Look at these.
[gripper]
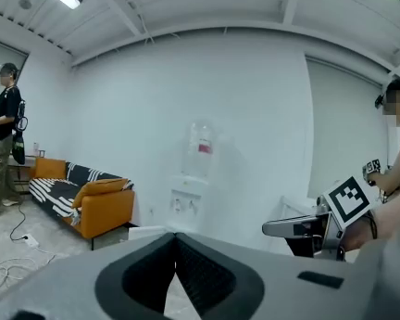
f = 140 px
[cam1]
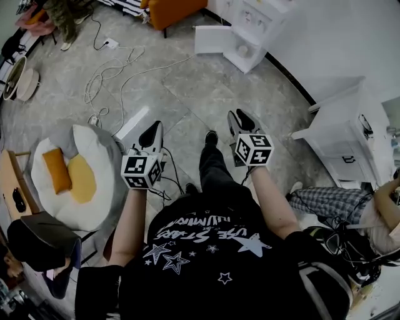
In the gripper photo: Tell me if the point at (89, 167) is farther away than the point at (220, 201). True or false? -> True
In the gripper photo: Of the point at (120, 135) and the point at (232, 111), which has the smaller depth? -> It looks like the point at (232, 111) is nearer.
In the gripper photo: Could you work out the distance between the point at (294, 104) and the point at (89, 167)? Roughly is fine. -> The distance is about 2.8 meters.
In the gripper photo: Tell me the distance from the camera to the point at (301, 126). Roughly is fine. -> 1.3 meters.
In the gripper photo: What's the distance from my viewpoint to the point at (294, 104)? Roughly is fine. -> Looks like 1.3 meters.
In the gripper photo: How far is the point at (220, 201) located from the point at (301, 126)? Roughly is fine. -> Roughly 1.1 meters.
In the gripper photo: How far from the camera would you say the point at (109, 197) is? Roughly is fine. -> Its depth is about 1.1 meters.
